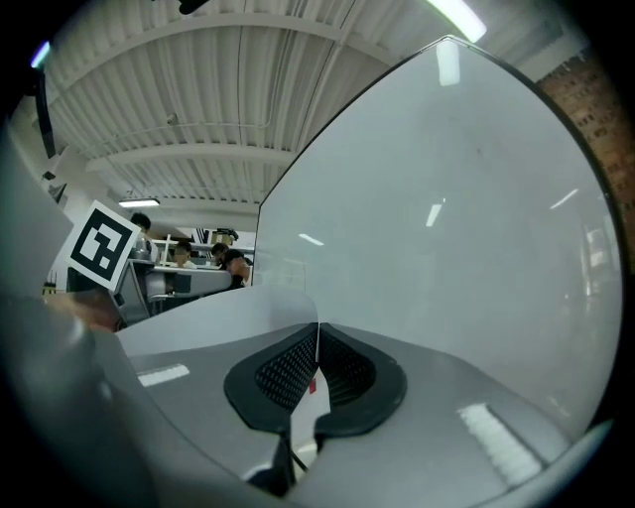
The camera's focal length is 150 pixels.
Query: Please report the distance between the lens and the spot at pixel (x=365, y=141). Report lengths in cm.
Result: 30.9cm
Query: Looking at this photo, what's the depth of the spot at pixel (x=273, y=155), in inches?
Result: 67.3in
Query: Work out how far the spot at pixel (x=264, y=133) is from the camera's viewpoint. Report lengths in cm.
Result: 146.3cm
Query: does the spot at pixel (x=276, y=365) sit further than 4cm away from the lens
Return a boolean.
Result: True
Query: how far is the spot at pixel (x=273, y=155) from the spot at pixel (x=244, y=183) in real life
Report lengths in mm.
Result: 902mm
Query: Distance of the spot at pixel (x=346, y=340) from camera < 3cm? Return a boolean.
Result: False
